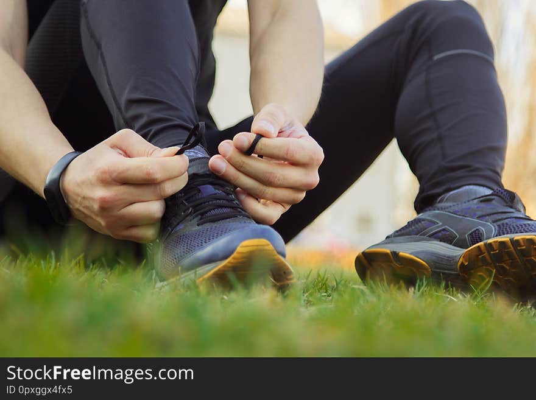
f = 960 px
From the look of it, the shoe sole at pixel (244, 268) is 81 centimetres from the camera.
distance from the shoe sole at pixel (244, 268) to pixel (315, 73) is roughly 35 centimetres
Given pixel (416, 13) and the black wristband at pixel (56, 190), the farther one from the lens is pixel (416, 13).
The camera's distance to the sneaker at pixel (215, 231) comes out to 84 centimetres.
